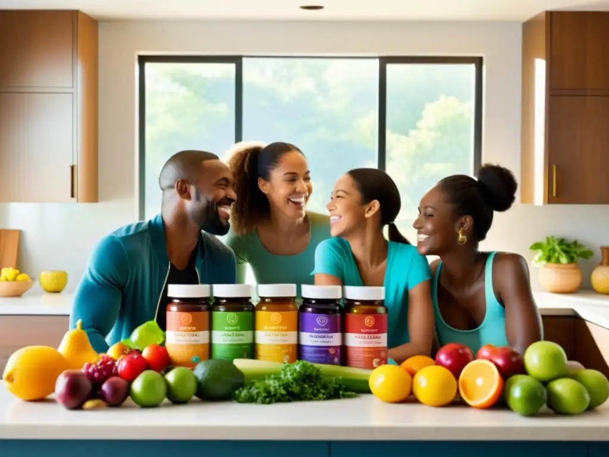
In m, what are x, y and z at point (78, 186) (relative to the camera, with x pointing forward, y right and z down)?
(4.07, -1.17, -0.22)

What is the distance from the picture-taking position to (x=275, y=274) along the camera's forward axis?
2545mm

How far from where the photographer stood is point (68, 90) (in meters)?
4.04

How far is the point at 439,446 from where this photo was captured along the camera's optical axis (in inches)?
57.8

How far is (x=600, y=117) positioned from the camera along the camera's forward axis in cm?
400

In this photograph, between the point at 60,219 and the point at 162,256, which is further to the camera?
the point at 60,219

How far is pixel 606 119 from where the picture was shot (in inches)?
158

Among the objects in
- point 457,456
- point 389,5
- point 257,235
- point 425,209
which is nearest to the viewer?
point 457,456

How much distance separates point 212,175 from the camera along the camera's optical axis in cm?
204

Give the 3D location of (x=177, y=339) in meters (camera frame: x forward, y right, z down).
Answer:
(1.67, -0.27, 0.24)

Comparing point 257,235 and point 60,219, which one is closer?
point 257,235

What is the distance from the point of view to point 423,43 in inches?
169

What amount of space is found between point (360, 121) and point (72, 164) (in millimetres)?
1574

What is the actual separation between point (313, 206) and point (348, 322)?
107 inches

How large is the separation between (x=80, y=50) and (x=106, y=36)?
0.31 meters

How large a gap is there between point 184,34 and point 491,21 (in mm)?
1678

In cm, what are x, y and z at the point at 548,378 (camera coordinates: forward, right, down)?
(154, 48, 30)

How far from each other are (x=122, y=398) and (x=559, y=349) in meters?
0.87

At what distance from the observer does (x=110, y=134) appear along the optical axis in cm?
434

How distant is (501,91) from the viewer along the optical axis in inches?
170

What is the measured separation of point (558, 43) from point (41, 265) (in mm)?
3010

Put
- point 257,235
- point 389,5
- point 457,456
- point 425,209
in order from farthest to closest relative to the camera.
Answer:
point 389,5 → point 257,235 → point 425,209 → point 457,456
